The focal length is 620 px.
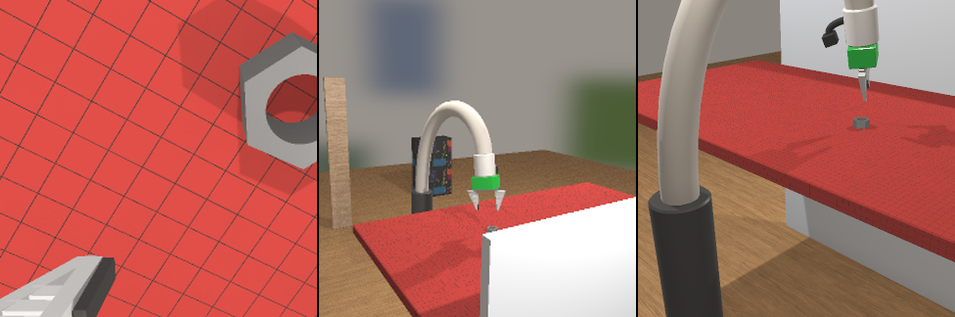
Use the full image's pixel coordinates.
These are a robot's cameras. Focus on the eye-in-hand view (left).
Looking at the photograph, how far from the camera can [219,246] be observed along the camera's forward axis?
8.25 inches

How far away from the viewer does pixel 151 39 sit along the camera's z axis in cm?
18.1

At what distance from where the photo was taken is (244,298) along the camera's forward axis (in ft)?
0.715

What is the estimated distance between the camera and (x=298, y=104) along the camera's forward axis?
0.616ft

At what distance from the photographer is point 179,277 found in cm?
21.5

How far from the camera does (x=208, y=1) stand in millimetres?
176

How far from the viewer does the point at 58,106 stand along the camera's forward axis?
0.191 meters
